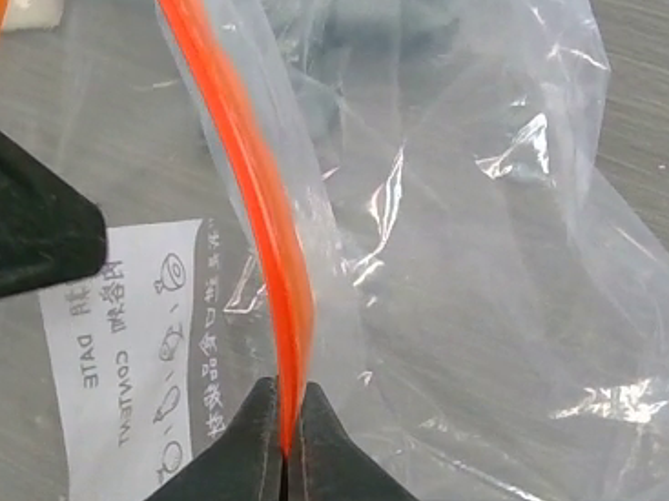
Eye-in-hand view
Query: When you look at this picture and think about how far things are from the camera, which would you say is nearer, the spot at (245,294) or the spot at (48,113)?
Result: the spot at (245,294)
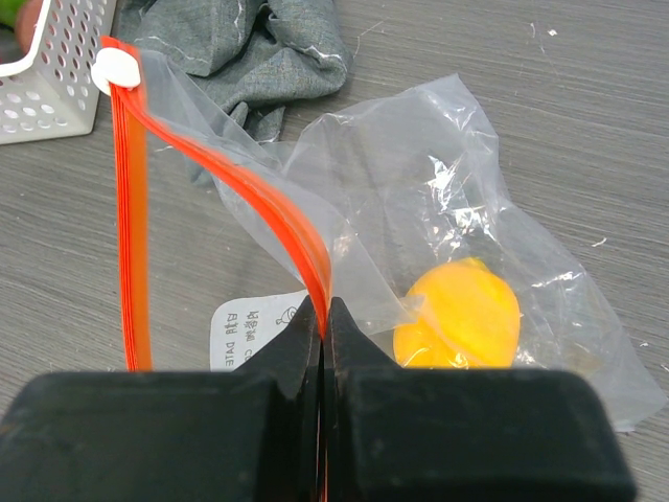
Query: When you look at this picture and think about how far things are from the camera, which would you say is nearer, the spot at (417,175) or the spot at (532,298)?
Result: the spot at (532,298)
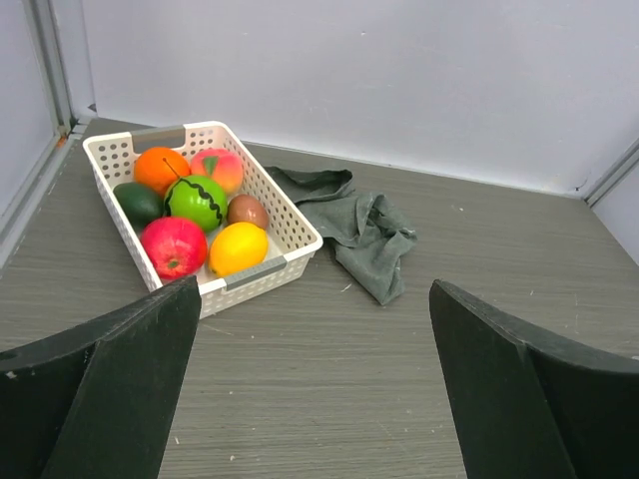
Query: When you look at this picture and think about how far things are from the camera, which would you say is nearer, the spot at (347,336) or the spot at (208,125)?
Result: the spot at (347,336)
